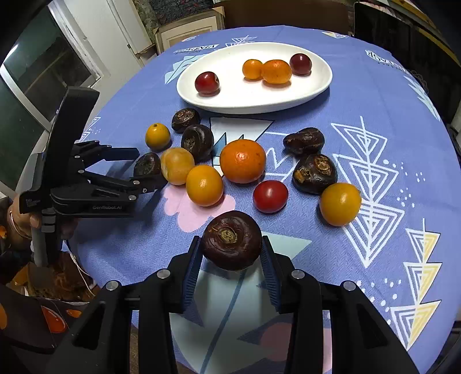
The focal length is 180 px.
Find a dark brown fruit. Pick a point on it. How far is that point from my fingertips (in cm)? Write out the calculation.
Where the fingertips would meet: at (233, 245), depth ≈ 12.9 cm
Dark brown fruit: at (231, 239), depth ≈ 11.0 cm
Forward = object depth - fingertip depth = 11.0 - 12.9 = -1.9 cm
Right of the fingertips ≈ -0.2 cm
Down from the fingertips ≈ -0.9 cm
Distance = √(forward² + right² + down²) = √((-1.9)² + (-0.2)² + (-0.9)²) = 2.1 cm
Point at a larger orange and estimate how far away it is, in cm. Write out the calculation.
Location: (242, 158)
Edge pixels: (219, 161), (265, 161)
Size in pixels = 265 - 219 = 46 px
True size ≈ 4.2 cm
Depth = focal length · true size / size in pixels = 180 · 4.2 / 46 = 16.4 cm
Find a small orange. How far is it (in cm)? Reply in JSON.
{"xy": [276, 70], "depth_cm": 20.0}
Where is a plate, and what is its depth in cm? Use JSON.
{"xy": [239, 96], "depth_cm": 23.4}
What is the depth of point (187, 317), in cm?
12.9
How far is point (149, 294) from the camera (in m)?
0.060
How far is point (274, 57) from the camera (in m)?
0.271
